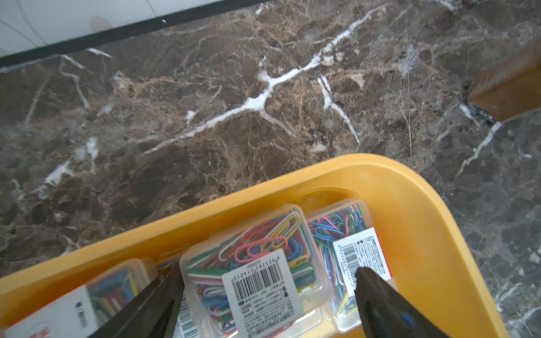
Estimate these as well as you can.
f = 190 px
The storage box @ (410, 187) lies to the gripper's right.
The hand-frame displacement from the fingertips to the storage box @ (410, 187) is 3.0 inches right, 1.3 inches up and 0.9 inches forward.
